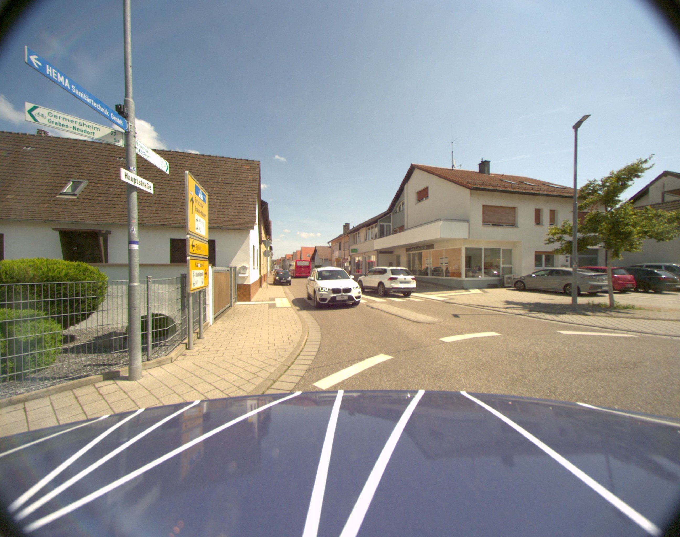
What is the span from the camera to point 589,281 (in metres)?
12.0

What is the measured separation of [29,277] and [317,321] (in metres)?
5.99

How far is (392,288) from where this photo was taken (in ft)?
39.8

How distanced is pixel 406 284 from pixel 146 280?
1042 centimetres

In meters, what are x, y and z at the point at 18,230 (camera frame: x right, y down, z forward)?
(-12.12, -1.52, 8.97)

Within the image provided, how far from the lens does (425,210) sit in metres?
20.8

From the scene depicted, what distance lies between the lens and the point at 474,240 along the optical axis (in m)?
16.0

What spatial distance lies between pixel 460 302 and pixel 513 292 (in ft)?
18.9

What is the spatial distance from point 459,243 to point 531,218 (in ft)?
18.5

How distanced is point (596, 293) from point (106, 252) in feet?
73.7

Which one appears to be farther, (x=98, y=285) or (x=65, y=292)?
(x=98, y=285)

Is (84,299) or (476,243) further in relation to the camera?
(476,243)

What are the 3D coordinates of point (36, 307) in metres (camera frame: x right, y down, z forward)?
(-5.00, 0.60, 3.92)

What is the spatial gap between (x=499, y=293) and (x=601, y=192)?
22.7ft

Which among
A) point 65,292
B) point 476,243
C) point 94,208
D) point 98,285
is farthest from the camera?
point 476,243

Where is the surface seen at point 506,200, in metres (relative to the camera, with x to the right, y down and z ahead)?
(11.46, -4.89, 16.60)

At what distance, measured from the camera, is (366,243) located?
28.3m

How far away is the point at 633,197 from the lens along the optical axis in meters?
23.7

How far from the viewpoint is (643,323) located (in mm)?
6901

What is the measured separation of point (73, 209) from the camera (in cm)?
980

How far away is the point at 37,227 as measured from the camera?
9.09 metres

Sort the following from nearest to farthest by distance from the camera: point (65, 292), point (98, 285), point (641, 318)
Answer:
point (65, 292)
point (98, 285)
point (641, 318)

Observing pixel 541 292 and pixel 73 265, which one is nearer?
pixel 73 265
